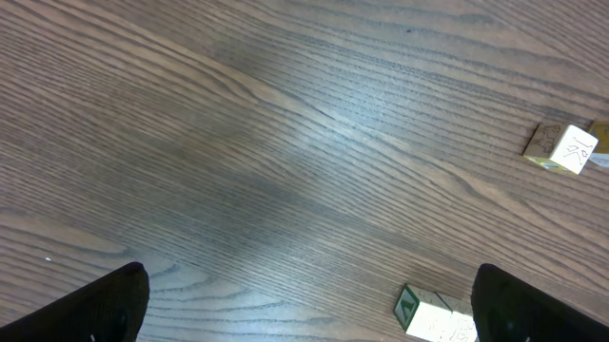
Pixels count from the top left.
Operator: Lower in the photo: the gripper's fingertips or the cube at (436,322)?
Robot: the cube at (436,322)
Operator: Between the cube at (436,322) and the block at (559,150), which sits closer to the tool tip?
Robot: cube
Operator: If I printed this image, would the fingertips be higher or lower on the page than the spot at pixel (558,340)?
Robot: higher
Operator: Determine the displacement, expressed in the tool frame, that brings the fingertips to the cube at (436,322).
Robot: 10.7 cm to the right, 14.8 cm down, 10.0 cm forward
